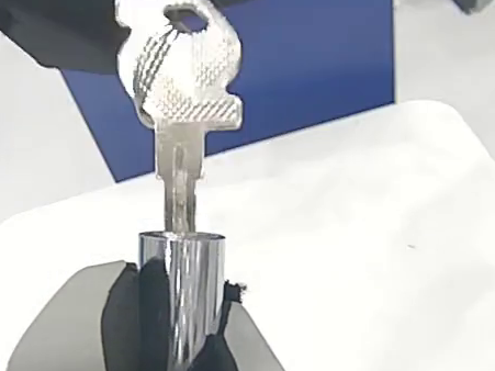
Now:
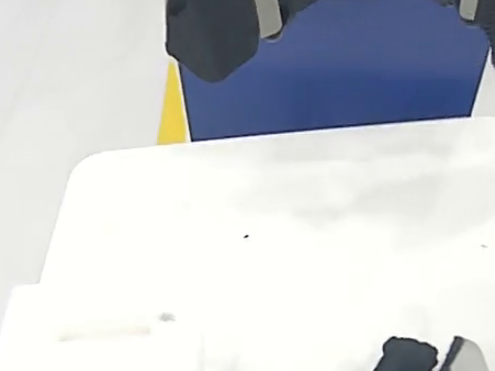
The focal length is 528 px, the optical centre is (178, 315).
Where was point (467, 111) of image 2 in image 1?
[389, 98]
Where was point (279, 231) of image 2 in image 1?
hidden
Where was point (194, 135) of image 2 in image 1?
[117, 176]
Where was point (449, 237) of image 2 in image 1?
[374, 240]
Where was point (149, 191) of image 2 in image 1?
[63, 245]
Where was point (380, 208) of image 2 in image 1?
[298, 220]
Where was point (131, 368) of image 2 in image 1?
out of view
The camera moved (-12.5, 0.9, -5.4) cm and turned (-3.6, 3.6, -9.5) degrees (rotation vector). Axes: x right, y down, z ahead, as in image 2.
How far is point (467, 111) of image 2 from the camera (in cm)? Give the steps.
In image 1: (389, 98)
Lens distortion: too large to triangulate
Depth by eye ≈ 71.1 cm
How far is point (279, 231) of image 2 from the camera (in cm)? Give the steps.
In image 1: hidden, so can't triangulate
Depth by eye ≈ 61.1 cm
